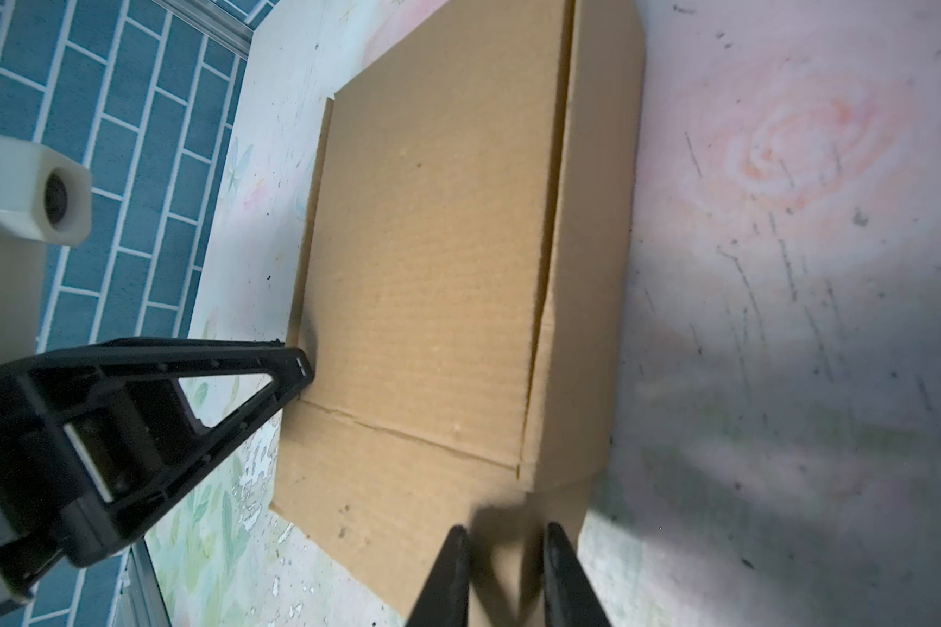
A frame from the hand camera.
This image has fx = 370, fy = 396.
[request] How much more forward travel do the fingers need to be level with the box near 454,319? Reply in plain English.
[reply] Moving straight along its axis, the tool tip reaches the level of the box near 454,319 after 40 mm.
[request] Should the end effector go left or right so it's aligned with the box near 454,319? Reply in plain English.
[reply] To bring the tool in line with the box near 454,319, nudge it left.
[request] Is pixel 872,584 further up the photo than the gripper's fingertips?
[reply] No.
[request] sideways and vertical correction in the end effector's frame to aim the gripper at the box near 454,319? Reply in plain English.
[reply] To center the box near 454,319 on the tool axis, the gripper moves 13 mm left and 41 mm up.
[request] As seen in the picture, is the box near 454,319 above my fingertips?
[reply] Yes.
